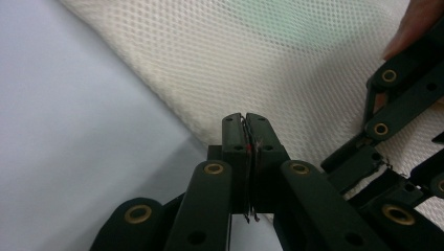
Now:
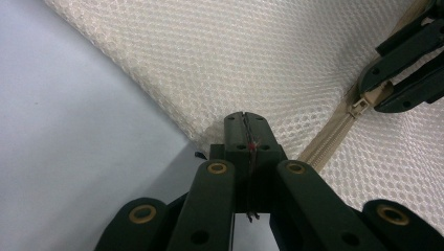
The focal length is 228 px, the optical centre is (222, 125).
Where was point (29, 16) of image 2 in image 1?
[94, 55]
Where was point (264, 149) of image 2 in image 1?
on the gripper
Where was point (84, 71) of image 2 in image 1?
[134, 103]
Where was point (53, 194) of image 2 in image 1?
[99, 210]
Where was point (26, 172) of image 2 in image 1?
[78, 187]
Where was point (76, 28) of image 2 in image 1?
[132, 67]
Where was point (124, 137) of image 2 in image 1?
[163, 163]
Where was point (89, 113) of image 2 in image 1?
[135, 140]
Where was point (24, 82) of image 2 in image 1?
[84, 108]
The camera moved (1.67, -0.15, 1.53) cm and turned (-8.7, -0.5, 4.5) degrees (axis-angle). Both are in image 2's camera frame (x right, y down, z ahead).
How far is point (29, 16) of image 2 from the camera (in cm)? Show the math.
Match in image 1: (94, 55)
Lens distortion: small
With the camera's turn undone = (94, 55) rotated by (8.7, 0.5, -4.5) degrees = (83, 27)
Parallax in x = 83 - 29 = 54 px
Pixels from centre = 83 - 222 = -139 px
Depth = (focal length * move right - pixels from centre * move ahead) / parallax = (228 * 1.67 - (-139) * 1.53) / 54 = (380.76 - (-212.67)) / 54 = 593.43 / 54 = 11.0 cm
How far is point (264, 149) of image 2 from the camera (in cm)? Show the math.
Match in image 1: it moves with the camera, so can't triangulate
Depth ≈ 7.7 cm
